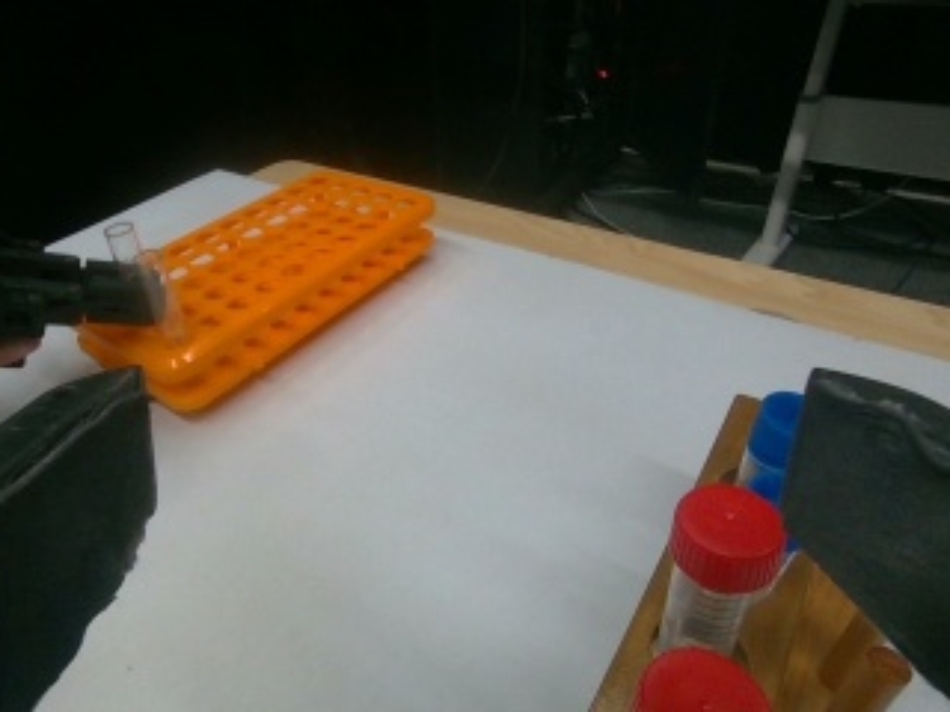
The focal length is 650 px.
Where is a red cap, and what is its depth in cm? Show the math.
Pixel: (725, 541)
Opposite edges: (717, 591), (738, 487)
Size in the image = sqrt((738 - 717)^2 + (591 - 487)^2) = 106 px
Real size: about 2.2 cm
Distance = focal length * real size / size in the image = 650 * 2.2 / 106 = 13.5 cm
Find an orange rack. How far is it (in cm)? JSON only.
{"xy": [268, 274], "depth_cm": 40.3}
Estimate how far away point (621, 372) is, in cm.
37.2
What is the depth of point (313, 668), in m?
0.25
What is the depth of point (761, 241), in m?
1.61
